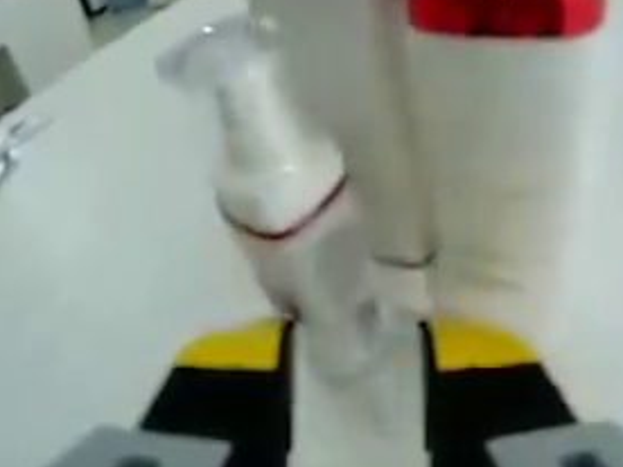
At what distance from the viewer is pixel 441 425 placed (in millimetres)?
77

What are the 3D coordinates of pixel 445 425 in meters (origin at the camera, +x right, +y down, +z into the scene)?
(0.022, 0.035, 0.076)

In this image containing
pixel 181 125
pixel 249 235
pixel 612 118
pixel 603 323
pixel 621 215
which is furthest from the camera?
pixel 181 125

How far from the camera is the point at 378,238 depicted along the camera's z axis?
0.471 feet

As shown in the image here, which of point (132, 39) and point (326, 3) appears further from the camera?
point (132, 39)

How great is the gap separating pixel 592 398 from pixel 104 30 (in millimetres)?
4066

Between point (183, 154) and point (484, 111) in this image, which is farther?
point (183, 154)

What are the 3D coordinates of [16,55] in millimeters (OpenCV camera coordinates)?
(-1203, -619, 1533)

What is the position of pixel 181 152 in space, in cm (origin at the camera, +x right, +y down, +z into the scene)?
(-8.5, -5.0, 29.8)

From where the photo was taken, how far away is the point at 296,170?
3.41 inches

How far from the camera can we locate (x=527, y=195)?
0.088m

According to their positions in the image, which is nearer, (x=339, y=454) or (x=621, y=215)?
(x=339, y=454)

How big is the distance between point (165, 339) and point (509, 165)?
0.528ft

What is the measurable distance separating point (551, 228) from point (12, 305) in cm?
26.7

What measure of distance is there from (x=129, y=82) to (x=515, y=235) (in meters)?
0.414

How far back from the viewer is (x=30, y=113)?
0.445 metres

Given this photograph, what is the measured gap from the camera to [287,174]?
86 mm

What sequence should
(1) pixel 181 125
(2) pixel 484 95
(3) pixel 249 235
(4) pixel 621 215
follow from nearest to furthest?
(2) pixel 484 95, (3) pixel 249 235, (4) pixel 621 215, (1) pixel 181 125

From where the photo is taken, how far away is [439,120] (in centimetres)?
8.7

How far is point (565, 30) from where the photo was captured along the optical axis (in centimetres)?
6.2

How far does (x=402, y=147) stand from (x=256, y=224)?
0.142ft

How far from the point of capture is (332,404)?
15.7 centimetres

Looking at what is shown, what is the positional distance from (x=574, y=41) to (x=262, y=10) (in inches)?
2.91
